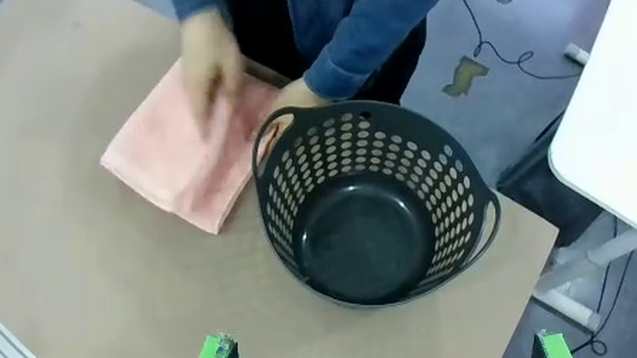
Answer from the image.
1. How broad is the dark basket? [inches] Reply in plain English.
The width across the dark basket works out to 10.7 inches.
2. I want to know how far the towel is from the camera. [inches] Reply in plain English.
From the lens, the towel is about 27.5 inches away.
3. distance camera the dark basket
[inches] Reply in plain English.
The dark basket has a depth from the camera of 30.0 inches.
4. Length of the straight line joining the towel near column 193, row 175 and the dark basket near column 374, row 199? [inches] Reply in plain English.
The segment joining the towel near column 193, row 175 and the dark basket near column 374, row 199 has a length of 10.4 inches.
